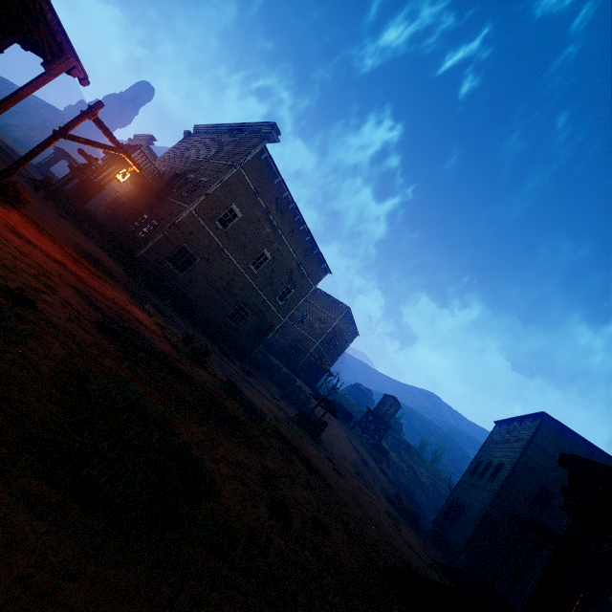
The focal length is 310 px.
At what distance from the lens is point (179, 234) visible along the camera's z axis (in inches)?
707

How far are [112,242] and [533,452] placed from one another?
29871 millimetres

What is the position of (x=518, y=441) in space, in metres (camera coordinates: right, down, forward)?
(14.61, 9.29, 21.02)

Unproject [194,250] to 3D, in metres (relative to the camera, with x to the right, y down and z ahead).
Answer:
(-6.88, -3.46, 18.91)

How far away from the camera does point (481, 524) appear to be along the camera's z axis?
18.3 metres

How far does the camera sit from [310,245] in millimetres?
24922

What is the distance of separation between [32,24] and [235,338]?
1854cm

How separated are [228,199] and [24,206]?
11942 millimetres

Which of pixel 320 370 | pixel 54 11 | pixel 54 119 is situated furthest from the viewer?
pixel 54 119

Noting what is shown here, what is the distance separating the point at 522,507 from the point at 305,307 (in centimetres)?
2895

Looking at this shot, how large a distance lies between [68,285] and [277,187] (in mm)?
17069

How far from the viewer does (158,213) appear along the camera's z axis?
19.3m

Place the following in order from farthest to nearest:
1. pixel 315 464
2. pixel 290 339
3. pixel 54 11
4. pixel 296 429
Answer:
pixel 290 339 → pixel 296 429 → pixel 315 464 → pixel 54 11

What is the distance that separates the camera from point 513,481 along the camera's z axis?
62.3 ft

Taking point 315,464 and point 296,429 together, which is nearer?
point 315,464

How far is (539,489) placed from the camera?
18594 millimetres

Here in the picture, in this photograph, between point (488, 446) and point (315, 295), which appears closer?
point (488, 446)

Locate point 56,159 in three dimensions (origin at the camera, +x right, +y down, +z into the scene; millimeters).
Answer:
(-29408, -17329, 36125)

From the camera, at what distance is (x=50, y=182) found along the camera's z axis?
612 inches

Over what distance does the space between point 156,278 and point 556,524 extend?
2751 cm

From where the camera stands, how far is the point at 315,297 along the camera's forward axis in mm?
41656

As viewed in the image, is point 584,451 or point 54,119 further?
point 54,119

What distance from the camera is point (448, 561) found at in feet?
58.0
